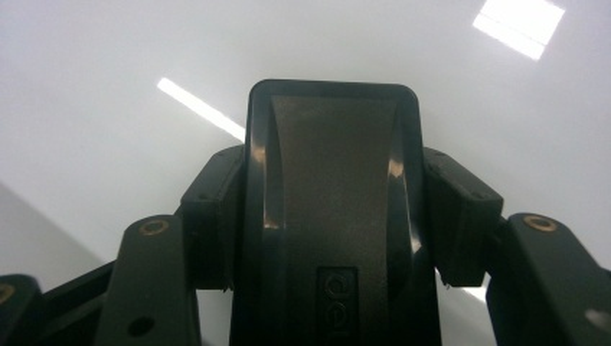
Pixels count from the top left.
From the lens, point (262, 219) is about 8.6 cm away.
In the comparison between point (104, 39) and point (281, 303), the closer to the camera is point (281, 303).
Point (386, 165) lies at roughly 9.2 cm from the camera.
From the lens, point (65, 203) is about 14.0 cm away.
